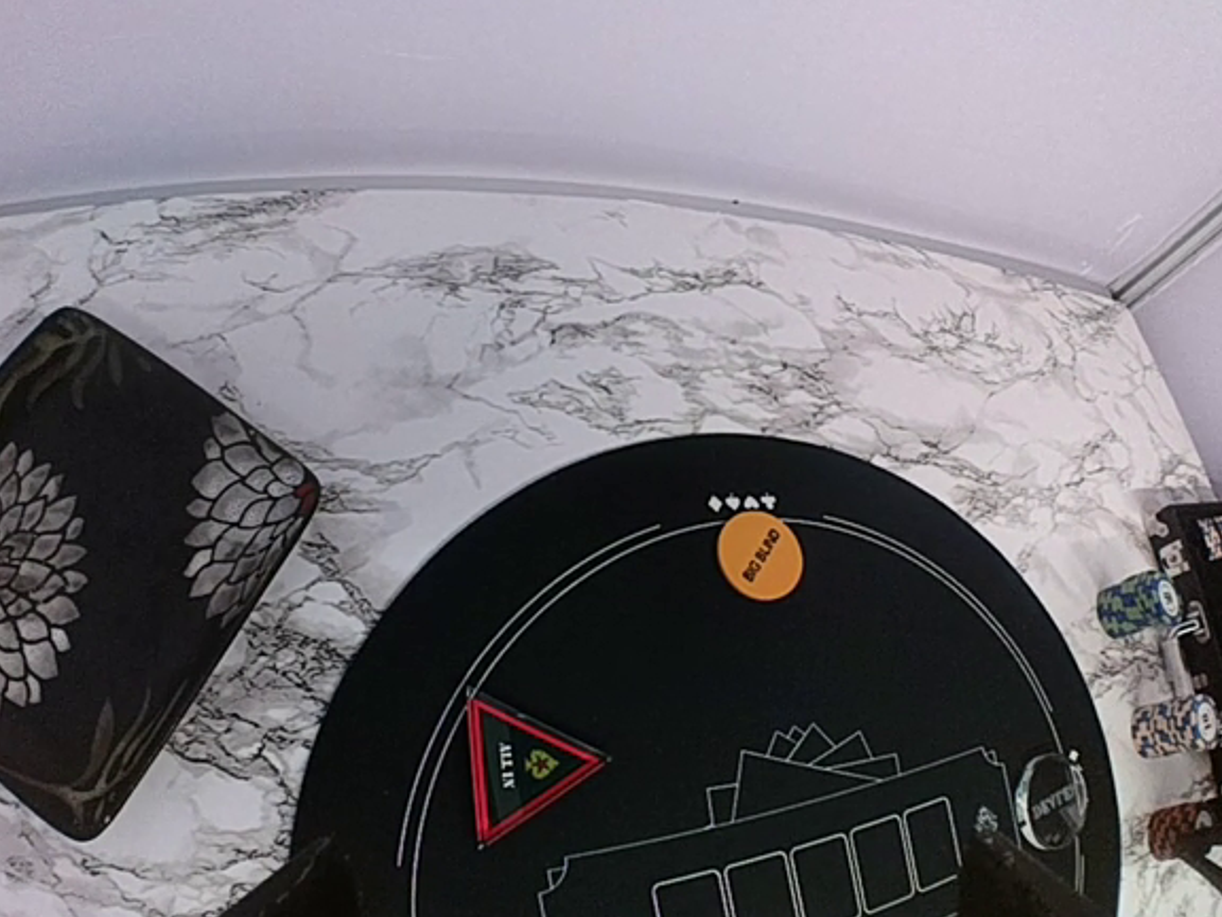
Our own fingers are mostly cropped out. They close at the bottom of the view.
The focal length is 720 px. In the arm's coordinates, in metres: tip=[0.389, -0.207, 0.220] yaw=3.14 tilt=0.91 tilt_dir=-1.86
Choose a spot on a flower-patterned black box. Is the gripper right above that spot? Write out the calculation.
Flower-patterned black box: at (130, 516)
Spot straight below the gripper: (487, 844)
Gap right in the picture ≈ -0.177 m
Gap up in the picture ≈ 0.124 m
Picture right, in the arm's axes = (cos(yaw), sin(yaw)) = (cos(3.14), sin(3.14)) = (-1.000, 0.002)
Picture up, in the arm's axes = (-sin(yaw), cos(yaw)) = (-0.002, -1.000)
Move = gap right × picture right + gap up × picture up = -0.177 × (-1.000, 0.002) + 0.124 × (-0.002, -1.000) = (0.177, -0.124) m
Goal = tip + move = (0.389, -0.207) + (0.177, -0.124) = (0.566, -0.331) m
Length of the move = √(0.177² + (-0.124)²) = 0.216 m
Lined up (within 0.02 m)? 0.216 ≥ 0.02, so no
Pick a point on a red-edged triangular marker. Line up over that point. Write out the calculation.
Red-edged triangular marker: at (525, 765)
Spot straight below the gripper: (487, 844)
Gap right in the picture ≈ 0.015 m
Gap up in the picture ≈ 0.035 m
Picture right, in the arm's axes = (cos(yaw), sin(yaw)) = (cos(3.14), sin(3.14)) = (-1.000, 0.002)
Picture up, in the arm's axes = (-sin(yaw), cos(yaw)) = (-0.002, -1.000)
Move = gap right × picture right + gap up × picture up = 0.015 × (-1.000, 0.002) + 0.035 × (-0.002, -1.000) = (-0.015, -0.035) m
Goal = tip + move = (0.389, -0.207) + (-0.015, -0.035) = (0.374, -0.242) m
Length of the move = √((-0.015)² + (-0.035)²) = 0.038 m
Lined up already (within 0.02 m)? 0.038 ≥ 0.02, so no
